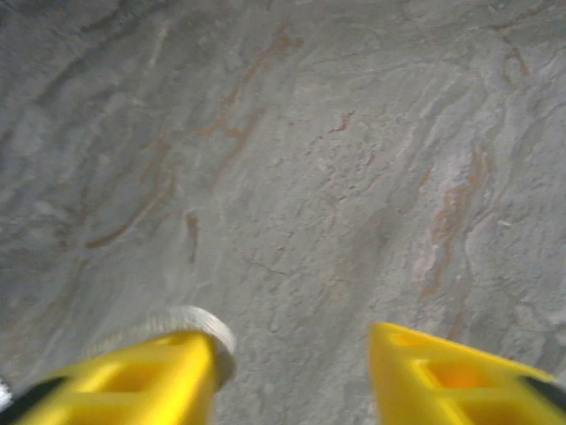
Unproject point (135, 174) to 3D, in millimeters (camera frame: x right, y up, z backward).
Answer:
(-72, 18, -164)

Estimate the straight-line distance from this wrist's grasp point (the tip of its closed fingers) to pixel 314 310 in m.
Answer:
0.072

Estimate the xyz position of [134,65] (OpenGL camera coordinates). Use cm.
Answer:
(-7.4, 7.1, -16.7)

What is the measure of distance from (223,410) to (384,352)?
11.1cm

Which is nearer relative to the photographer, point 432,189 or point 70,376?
point 70,376

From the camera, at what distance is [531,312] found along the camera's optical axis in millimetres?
164

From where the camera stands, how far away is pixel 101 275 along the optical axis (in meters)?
0.162

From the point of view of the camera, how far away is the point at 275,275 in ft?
0.535

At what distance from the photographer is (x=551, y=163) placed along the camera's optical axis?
0.168 meters

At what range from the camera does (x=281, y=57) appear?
16.8 centimetres

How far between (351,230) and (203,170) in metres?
0.076

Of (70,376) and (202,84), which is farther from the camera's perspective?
(202,84)

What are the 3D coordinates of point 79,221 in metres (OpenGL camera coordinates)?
(-0.098, -0.004, -0.163)

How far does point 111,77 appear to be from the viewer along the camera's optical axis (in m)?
0.166

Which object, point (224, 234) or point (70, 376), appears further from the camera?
point (224, 234)

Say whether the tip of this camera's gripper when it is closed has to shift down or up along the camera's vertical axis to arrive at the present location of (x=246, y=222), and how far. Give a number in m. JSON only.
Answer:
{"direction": "up", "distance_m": 0.030}

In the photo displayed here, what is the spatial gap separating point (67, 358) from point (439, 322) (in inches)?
6.89

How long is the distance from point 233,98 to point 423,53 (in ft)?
0.313

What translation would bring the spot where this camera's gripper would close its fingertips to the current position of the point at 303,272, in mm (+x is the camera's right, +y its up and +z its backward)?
(6, 7, -71)

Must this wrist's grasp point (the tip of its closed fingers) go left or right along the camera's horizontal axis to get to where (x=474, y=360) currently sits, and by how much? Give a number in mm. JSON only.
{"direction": "right", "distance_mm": 37}

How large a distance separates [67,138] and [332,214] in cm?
13.2

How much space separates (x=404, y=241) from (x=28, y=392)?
0.147 m

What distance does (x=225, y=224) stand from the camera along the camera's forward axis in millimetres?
164

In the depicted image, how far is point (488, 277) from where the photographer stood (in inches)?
6.49

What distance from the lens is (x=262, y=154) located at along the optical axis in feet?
0.543
